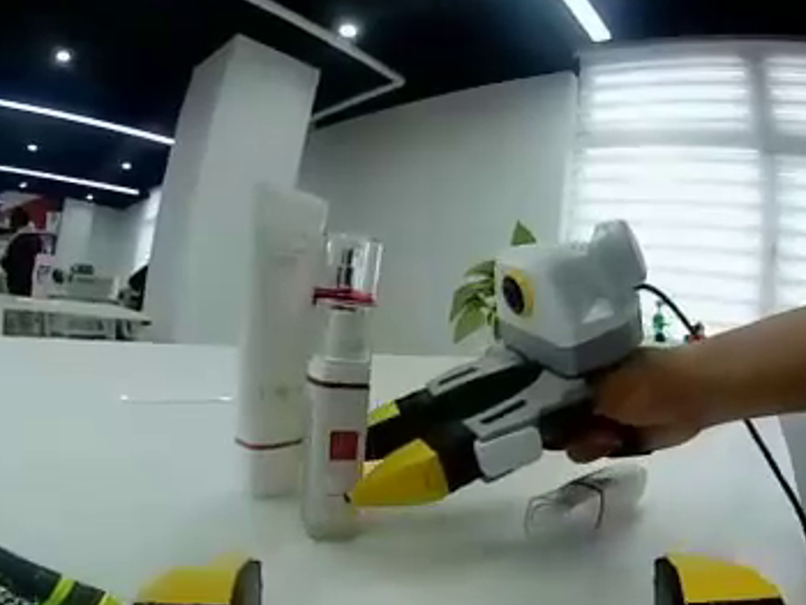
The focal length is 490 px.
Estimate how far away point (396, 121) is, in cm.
346.6
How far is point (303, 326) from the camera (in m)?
0.282
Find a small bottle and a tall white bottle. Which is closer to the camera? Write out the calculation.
Small bottle: at (329, 486), depth ≈ 22.6 cm
Tall white bottle: at (287, 215), depth ≈ 26.5 cm
Comparison: 22.6 < 26.5
Closer to the camera: small bottle
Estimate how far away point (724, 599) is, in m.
0.081
